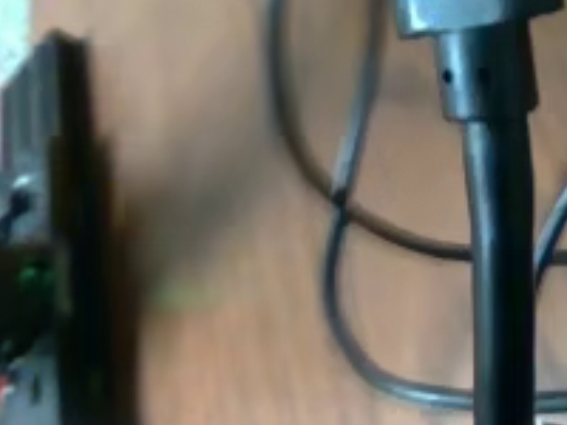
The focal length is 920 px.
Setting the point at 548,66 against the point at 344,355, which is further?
the point at 344,355

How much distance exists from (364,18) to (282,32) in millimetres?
56

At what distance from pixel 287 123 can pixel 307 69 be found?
0.025 metres

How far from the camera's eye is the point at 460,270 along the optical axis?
282mm

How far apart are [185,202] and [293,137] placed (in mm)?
73

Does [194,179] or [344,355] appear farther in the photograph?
[194,179]

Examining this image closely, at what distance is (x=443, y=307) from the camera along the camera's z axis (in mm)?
282

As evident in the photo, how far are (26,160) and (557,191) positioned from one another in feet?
1.083

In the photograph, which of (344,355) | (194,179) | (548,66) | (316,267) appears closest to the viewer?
(548,66)

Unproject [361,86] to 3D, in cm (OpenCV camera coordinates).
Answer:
(3.1, -4.9, 35.7)

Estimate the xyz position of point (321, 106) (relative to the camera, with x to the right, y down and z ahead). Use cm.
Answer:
(1.7, -4.3, 37.4)

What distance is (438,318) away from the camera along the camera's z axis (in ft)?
0.926

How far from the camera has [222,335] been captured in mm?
372

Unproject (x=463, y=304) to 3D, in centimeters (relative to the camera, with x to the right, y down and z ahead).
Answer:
(5.5, 2.8, 27.5)

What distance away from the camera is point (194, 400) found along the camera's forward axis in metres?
0.370

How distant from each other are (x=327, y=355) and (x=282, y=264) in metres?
0.050

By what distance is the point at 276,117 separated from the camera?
15.60 inches

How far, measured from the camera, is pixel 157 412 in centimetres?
38.8

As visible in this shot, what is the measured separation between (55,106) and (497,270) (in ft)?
1.563

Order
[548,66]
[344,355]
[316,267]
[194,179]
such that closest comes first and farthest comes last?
[548,66] → [344,355] → [316,267] → [194,179]

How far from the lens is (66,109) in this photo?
0.539 meters

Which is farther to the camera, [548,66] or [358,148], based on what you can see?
[358,148]

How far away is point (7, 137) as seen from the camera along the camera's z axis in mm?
569
